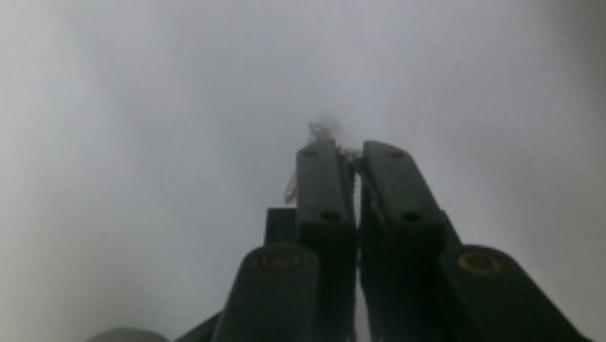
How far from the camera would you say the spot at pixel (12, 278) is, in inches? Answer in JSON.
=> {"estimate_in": 6}
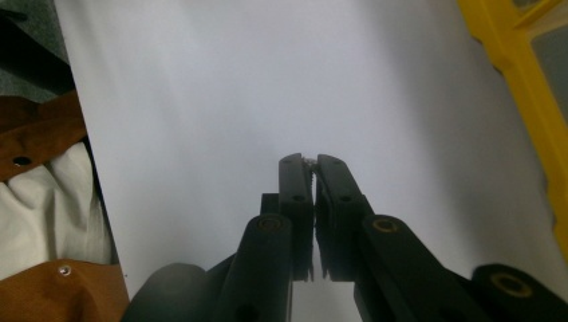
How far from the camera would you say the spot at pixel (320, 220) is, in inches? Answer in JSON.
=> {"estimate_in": 3}
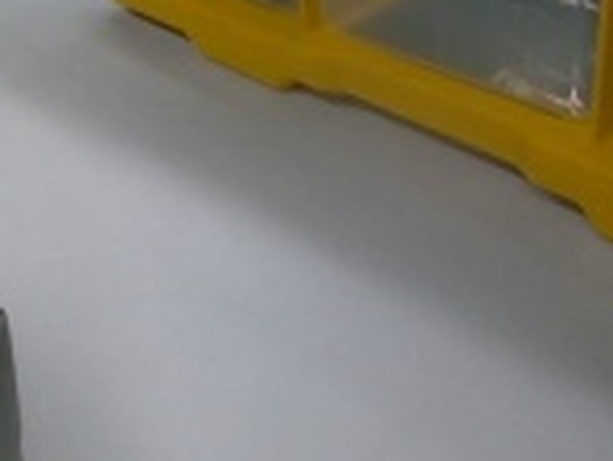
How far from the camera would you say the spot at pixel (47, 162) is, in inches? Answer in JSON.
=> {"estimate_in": 13}
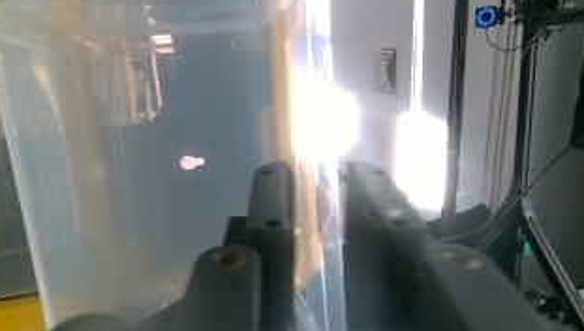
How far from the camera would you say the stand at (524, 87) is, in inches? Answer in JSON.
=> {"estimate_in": 50}
